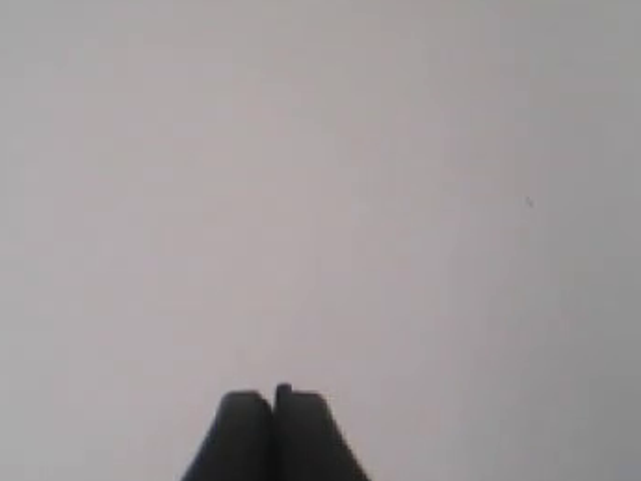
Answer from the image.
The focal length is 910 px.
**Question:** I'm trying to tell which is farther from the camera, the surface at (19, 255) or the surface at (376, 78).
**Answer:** surface at (376, 78)

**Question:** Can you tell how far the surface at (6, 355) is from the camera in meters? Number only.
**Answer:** 0.355

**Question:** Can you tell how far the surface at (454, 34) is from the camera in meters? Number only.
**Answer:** 0.519

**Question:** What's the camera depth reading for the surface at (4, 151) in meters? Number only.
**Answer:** 0.429

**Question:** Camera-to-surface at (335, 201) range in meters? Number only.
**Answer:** 0.427

